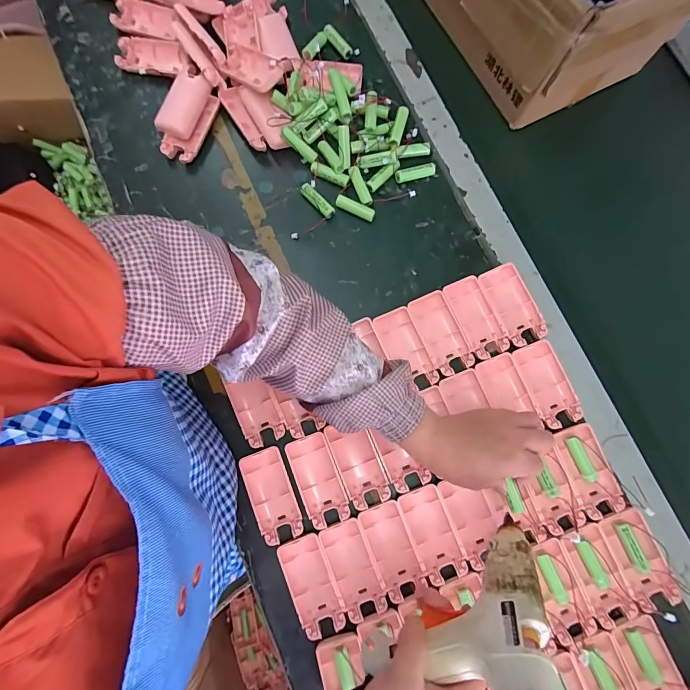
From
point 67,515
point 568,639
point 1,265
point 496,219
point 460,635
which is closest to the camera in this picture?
point 1,265

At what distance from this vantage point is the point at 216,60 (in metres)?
0.484

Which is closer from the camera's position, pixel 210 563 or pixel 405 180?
pixel 210 563

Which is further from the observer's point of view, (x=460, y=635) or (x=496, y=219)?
(x=496, y=219)

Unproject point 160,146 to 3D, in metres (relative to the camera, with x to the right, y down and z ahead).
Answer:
(-0.231, -0.247, 0.487)

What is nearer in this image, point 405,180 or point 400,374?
point 400,374

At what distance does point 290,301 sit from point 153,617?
21.3cm

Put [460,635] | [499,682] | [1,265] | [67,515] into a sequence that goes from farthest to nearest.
[460,635]
[499,682]
[67,515]
[1,265]

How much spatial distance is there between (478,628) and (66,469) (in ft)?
0.983

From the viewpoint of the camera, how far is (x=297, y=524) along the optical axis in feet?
1.342

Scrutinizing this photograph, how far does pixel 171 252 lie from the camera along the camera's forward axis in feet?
0.801

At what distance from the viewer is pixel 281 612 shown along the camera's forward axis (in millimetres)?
409

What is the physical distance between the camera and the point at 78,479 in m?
0.189

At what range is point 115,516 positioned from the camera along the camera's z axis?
21.9cm

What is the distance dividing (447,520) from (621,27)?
0.536 meters

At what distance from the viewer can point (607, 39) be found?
0.406m

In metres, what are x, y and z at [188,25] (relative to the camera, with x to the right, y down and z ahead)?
(-0.199, -0.405, 0.495)

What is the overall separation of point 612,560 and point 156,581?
43.6 centimetres

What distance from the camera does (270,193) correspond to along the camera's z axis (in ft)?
1.602

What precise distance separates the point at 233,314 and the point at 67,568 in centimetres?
16.5

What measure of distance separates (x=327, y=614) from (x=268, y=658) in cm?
48.1

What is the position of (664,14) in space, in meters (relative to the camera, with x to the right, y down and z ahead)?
(0.339, -0.350, 0.414)

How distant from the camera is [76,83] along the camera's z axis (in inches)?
20.34
